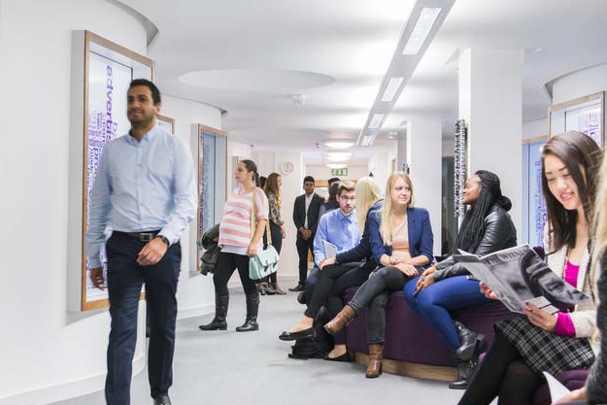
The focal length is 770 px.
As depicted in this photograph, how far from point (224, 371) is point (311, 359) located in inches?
30.3

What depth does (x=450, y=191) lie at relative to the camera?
19.8 metres

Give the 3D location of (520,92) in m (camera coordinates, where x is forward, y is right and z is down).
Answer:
(6.96, 1.94, -0.99)

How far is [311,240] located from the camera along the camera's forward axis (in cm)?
1079

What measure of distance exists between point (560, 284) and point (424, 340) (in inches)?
106

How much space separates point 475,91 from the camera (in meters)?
6.98

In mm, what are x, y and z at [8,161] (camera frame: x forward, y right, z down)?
(4067, -1578, -218)

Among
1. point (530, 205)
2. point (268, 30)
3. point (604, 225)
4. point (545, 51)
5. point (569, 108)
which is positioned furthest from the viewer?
point (530, 205)

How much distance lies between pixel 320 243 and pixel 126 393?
3.01m

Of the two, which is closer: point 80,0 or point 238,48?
point 80,0

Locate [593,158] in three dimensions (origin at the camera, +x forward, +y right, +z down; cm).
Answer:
(263, 98, -15)

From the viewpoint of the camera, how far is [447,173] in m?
18.7

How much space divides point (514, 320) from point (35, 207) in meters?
2.82

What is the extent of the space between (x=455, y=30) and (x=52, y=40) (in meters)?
3.37

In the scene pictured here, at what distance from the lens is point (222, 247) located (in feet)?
22.8

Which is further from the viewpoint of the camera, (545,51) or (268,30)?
(545,51)

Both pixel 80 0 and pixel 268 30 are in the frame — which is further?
pixel 268 30

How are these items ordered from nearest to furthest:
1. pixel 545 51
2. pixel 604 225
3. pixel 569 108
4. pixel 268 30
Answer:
1. pixel 604 225
2. pixel 268 30
3. pixel 545 51
4. pixel 569 108

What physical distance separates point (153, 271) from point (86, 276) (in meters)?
1.20

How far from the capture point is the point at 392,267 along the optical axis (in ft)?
16.8

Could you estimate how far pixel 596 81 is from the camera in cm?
809

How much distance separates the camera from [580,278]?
254 cm

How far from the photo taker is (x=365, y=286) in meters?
5.14
